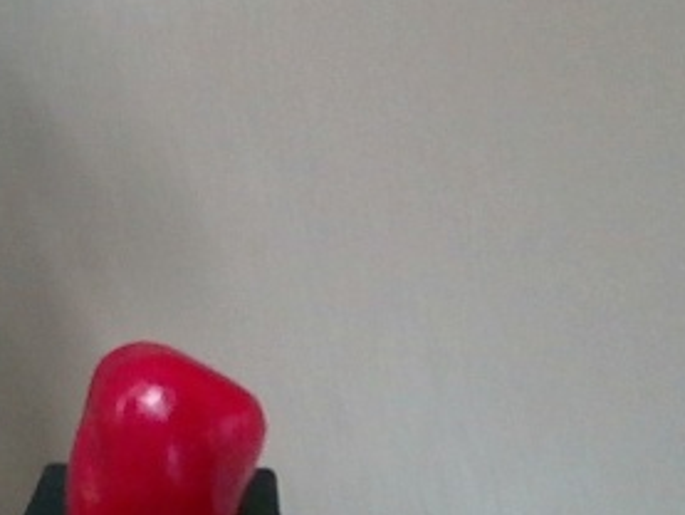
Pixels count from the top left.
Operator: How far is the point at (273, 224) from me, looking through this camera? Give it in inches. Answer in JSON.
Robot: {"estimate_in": 9.9}
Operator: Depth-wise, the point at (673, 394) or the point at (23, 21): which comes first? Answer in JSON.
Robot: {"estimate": "point at (23, 21)"}
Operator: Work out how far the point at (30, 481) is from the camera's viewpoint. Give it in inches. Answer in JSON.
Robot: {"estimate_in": 9.6}
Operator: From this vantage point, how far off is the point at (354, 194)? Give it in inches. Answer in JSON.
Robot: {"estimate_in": 10.1}
